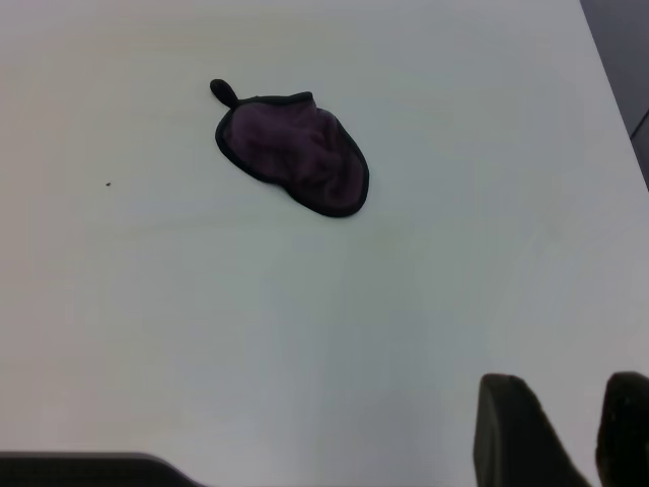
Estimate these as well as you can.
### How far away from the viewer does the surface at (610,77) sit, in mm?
813

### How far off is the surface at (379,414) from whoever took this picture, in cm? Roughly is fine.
48

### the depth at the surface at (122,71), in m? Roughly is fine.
0.66

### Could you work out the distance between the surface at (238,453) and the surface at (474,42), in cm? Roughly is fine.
53

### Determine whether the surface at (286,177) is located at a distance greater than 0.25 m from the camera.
yes

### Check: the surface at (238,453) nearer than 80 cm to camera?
yes

